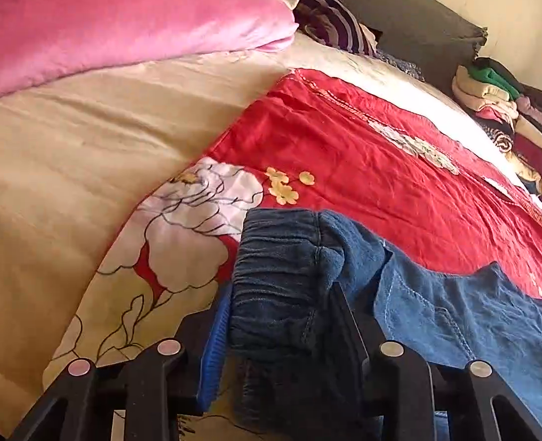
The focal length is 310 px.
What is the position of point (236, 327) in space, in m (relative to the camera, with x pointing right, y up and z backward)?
(-0.013, -0.041, -0.112)

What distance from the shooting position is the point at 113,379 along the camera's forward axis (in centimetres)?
6.6

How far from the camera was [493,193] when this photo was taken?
51.2 cm

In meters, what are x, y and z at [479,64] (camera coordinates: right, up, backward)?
(1.364, 1.021, -1.463)

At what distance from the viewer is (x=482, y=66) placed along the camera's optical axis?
4.684 feet

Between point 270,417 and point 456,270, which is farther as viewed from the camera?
point 456,270

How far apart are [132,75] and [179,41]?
0.14m

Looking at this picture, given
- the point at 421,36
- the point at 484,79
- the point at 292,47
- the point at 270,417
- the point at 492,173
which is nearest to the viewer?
the point at 270,417

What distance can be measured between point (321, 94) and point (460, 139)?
52.8 centimetres

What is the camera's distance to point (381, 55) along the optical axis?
5.301ft

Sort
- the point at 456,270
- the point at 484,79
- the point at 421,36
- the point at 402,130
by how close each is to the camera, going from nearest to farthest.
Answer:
the point at 456,270 < the point at 402,130 < the point at 484,79 < the point at 421,36

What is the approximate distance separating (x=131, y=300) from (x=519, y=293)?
0.39 meters

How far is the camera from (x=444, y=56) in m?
1.63

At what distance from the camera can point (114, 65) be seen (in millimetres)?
378

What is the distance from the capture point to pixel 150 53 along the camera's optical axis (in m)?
0.42

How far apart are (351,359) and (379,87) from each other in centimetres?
99.9

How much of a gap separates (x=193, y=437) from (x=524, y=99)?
2.20m

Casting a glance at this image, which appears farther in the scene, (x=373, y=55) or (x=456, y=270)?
(x=373, y=55)

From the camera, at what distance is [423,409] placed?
0.162 ft

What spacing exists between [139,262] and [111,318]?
3.9 centimetres

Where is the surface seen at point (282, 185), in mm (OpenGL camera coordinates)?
(10, 32, -275)

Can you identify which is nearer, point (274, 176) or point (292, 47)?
point (274, 176)

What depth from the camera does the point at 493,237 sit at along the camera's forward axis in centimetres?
35.8
